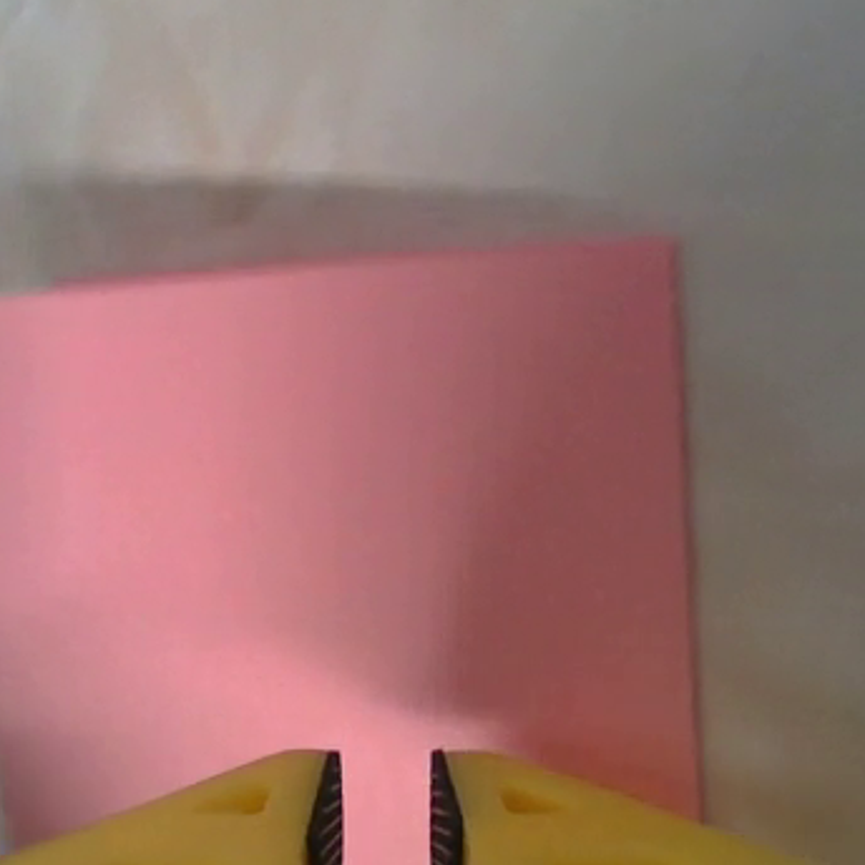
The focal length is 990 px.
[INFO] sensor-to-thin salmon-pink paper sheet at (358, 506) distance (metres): 0.093
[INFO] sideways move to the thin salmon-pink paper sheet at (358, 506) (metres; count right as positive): -0.003
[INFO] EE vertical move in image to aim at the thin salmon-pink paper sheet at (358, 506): up
